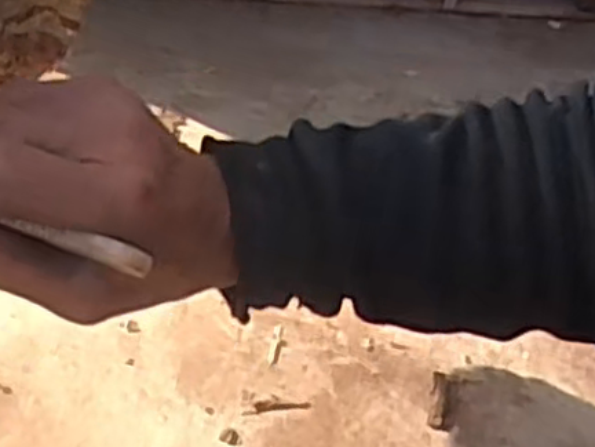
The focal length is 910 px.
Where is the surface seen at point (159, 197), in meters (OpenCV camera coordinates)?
(-0.048, -0.009, 0.311)

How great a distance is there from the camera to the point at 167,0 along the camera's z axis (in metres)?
1.457

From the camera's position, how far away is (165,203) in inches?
12.44

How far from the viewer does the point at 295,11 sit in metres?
1.479

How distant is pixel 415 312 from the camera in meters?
0.421

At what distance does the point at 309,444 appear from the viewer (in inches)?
29.96

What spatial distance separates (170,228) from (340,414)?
501 millimetres

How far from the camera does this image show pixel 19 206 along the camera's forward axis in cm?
29.6

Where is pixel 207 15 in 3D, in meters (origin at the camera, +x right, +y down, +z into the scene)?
(-0.149, -0.341, 1.471)

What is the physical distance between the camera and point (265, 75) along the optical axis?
4.225 feet

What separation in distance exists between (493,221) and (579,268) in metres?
0.039

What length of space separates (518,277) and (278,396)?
1.430ft

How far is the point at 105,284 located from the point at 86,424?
463mm

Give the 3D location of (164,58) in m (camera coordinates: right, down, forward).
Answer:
(-0.192, -0.237, 1.286)

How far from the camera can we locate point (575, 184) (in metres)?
0.377

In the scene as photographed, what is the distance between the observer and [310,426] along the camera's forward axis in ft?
2.551
